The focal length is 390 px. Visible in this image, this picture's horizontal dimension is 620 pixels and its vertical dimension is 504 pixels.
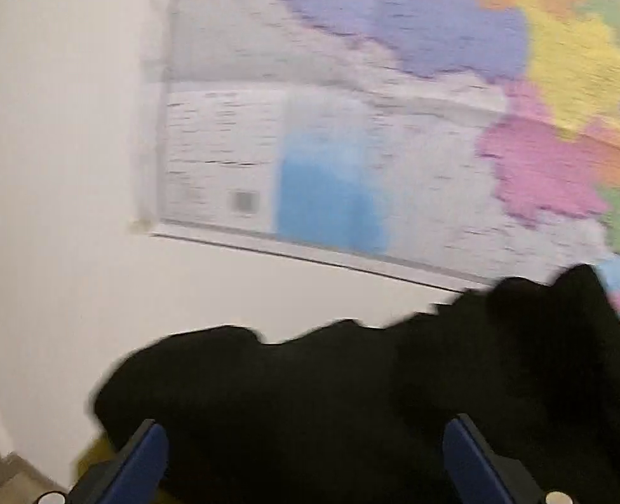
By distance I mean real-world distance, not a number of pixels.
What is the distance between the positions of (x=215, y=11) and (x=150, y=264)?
29.2cm

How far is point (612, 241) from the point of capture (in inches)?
10.94

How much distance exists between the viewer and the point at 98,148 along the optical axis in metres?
0.412

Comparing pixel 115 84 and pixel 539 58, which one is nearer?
pixel 539 58

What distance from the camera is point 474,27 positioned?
0.884 ft

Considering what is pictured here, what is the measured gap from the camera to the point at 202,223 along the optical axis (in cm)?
39.8

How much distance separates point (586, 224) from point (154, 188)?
1.416 feet

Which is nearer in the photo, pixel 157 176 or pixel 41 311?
pixel 157 176

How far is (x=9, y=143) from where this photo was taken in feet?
1.530

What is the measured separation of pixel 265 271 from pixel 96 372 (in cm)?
37.2

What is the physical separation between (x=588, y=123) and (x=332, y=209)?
248mm

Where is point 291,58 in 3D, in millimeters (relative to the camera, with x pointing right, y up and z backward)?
(-16, 176, -323)

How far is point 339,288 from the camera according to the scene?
373 millimetres

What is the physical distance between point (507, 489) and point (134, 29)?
0.481 meters

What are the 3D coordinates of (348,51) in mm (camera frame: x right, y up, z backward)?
(33, 176, -308)

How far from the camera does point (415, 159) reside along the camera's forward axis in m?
0.321

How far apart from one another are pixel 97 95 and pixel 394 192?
35.6cm

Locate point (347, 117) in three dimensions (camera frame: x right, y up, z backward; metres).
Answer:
(0.032, 0.118, -0.327)

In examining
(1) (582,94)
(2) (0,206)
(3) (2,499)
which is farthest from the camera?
(3) (2,499)

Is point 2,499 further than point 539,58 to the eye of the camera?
Yes

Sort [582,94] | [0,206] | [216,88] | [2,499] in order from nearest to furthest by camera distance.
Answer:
[582,94], [216,88], [0,206], [2,499]

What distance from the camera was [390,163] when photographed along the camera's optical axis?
328 millimetres

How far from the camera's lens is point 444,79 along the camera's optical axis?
11.54 inches
